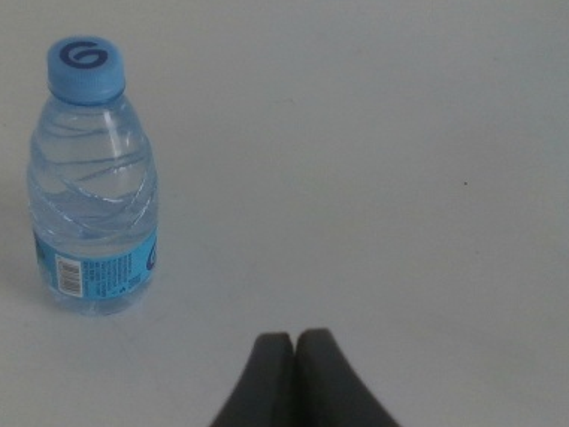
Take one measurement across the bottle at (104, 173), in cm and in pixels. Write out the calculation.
Physical span ~ 5.9 cm
Endpoints: (27, 183), (154, 167)
Span in the image = sqrt((154 - 27)**2 + (183 - 167)**2) = 128 px
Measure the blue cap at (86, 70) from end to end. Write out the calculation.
Physical span ~ 2.9 cm
Endpoints: (48, 70), (123, 70)
Span in the image = 123 - 48 = 75 px
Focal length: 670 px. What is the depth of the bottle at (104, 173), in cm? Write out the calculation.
Depth = focal length * physical span / span in the image = 670 * 5.9 / 128 = 30.9 cm
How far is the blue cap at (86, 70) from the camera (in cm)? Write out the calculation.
Depth = focal length * physical span / span in the image = 670 * 2.9 / 75 = 25.9 cm
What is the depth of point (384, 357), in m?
0.398
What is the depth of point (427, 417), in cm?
37.7
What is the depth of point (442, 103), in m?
0.574
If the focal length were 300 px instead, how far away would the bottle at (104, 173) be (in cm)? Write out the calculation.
Depth = focal length * physical span / span in the image = 300 * 5.9 / 128 = 13.8 cm
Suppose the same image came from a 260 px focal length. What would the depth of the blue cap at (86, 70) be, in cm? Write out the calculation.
Depth = focal length * physical span / span in the image = 260 * 2.9 / 75 = 10.1 cm
